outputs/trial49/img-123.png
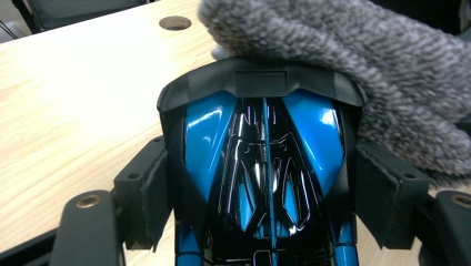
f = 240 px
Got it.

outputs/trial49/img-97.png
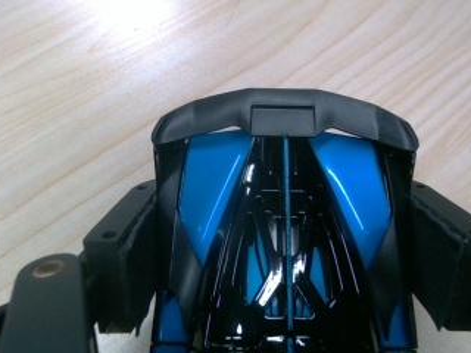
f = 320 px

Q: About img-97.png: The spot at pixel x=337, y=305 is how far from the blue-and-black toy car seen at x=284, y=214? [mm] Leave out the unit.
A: 23
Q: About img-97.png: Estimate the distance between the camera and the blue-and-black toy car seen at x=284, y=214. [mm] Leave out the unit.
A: 75
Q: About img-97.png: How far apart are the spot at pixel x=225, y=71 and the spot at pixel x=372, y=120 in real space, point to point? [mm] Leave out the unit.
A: 81
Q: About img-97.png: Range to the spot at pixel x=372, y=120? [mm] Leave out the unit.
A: 77
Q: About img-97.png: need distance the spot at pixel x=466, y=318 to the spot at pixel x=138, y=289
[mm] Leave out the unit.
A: 69
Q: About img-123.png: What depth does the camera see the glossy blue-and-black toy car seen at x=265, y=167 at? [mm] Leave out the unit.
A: 78
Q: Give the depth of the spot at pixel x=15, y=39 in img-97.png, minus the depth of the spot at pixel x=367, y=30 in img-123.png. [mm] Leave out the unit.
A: 62
